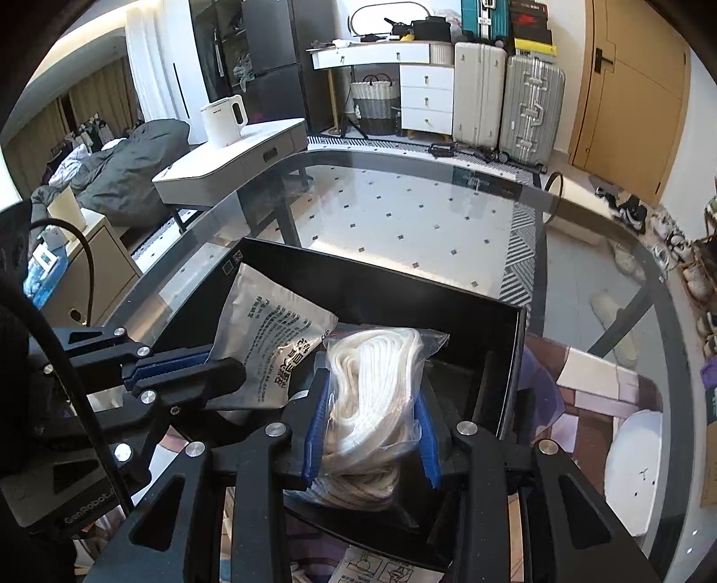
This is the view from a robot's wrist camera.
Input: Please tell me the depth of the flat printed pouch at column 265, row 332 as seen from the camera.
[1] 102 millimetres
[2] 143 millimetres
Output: 2
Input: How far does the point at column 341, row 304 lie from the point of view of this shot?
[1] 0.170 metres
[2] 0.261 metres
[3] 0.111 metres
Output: 1
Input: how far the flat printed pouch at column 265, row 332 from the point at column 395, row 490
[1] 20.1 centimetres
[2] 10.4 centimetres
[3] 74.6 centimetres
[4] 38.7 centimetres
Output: 2
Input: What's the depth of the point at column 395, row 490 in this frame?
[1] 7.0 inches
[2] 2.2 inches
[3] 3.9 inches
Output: 3
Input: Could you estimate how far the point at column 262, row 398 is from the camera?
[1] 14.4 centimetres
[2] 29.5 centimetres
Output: 1
